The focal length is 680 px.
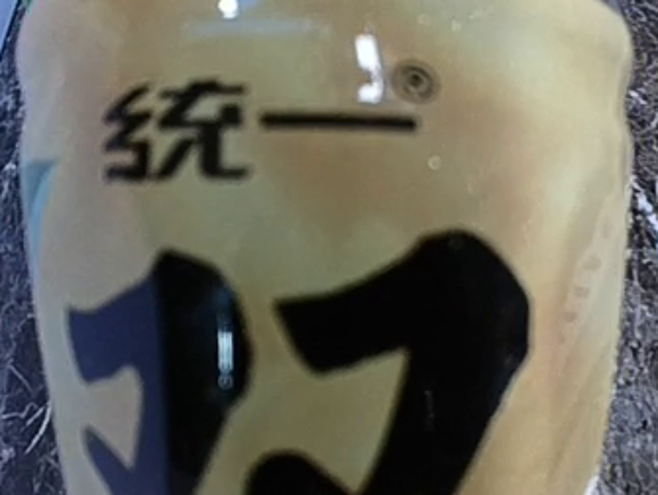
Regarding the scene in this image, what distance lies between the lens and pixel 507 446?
50mm

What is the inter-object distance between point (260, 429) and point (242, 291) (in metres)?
0.010

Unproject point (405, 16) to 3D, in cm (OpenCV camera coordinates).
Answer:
(0.6, -1.8, 4.9)

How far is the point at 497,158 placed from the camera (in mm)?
50

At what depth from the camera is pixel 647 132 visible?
35.8 centimetres

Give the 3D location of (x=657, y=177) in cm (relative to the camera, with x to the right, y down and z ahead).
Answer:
(18.5, -3.9, 34.8)

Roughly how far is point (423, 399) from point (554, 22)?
0.033 metres

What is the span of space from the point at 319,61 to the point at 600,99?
2.6 cm

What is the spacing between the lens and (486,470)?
50 mm

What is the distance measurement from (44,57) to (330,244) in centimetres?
3.1

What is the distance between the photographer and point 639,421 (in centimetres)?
31.0

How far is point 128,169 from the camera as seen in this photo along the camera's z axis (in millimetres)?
49

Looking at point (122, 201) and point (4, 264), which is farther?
point (4, 264)

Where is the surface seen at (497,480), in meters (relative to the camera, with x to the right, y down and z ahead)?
(0.013, 0.018, 0.050)

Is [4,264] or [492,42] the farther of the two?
[4,264]

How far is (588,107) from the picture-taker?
0.178 ft

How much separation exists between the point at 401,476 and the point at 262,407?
12 millimetres

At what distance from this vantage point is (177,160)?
0.159ft

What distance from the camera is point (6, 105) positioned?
65.1 cm

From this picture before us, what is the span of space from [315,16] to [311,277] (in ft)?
0.064
